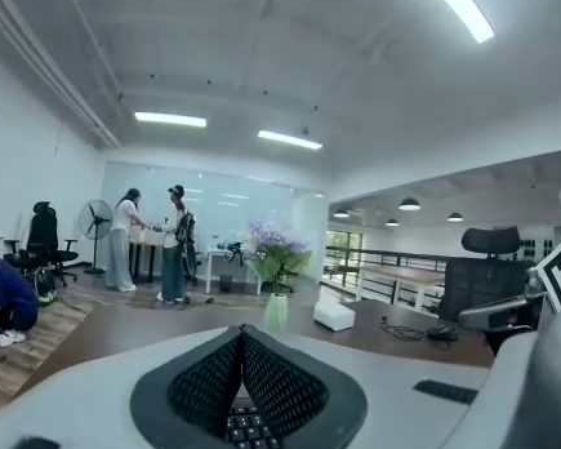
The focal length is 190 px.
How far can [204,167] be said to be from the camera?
150.45 inches

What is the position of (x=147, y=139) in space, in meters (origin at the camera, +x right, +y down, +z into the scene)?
(-2.759, -1.882, 3.367)

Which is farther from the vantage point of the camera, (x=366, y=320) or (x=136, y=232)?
(x=136, y=232)

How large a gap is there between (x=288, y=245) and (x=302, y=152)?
4764mm

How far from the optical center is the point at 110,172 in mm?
3009

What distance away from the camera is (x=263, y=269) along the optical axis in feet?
1.29

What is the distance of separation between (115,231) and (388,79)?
483.5 centimetres

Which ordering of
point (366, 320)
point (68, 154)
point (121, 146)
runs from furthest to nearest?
point (121, 146)
point (68, 154)
point (366, 320)

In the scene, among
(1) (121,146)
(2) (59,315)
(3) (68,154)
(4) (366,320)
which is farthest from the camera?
(1) (121,146)

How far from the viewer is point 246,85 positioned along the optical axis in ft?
9.96

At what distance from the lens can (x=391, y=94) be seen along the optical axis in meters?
3.05

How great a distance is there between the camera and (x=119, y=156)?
10.166 feet

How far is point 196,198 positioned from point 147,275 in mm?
1834

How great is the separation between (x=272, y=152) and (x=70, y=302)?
15.161 ft

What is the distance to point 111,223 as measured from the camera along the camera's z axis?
270.5 cm

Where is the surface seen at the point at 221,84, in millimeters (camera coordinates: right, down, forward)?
(-938, -2522, 2947)

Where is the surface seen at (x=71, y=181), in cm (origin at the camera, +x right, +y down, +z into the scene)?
(-357.4, -82.1, 215.7)

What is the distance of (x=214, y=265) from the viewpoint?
3.48m

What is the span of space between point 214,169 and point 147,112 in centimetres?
178.3

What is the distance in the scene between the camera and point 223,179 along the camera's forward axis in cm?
396.5

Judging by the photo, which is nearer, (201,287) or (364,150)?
(201,287)

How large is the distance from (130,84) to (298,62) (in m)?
2.88

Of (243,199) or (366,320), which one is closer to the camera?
(366,320)
